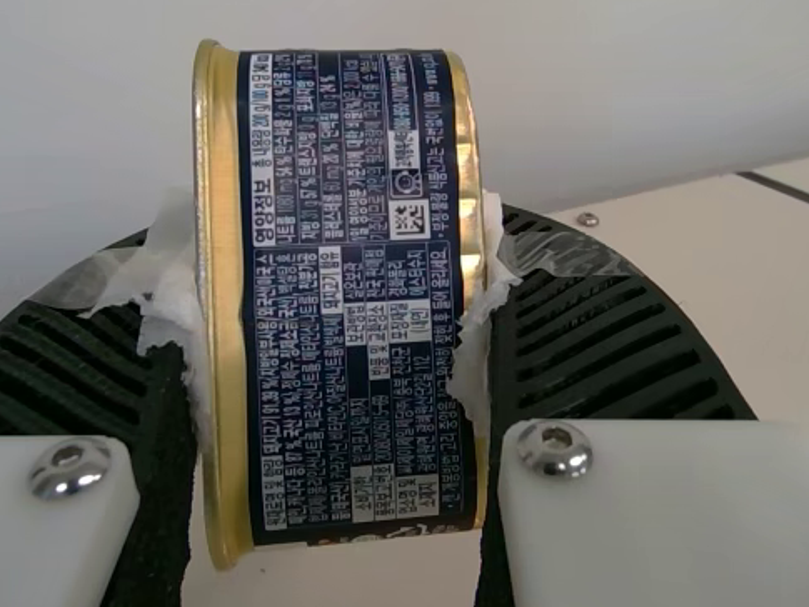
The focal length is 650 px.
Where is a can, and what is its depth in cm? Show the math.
Location: (337, 162)
Edge pixels: (335, 52), (347, 539)
Apparent span = √((347 - 335)² + (539 - 52)²) = 487 px
Real span ≈ 7.6 cm
Depth = focal length × real span / apparent span = 650 × 7.6 / 487 = 10.1 cm
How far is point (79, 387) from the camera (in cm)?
8.5
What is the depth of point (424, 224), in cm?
10.1
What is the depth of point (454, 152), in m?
0.103
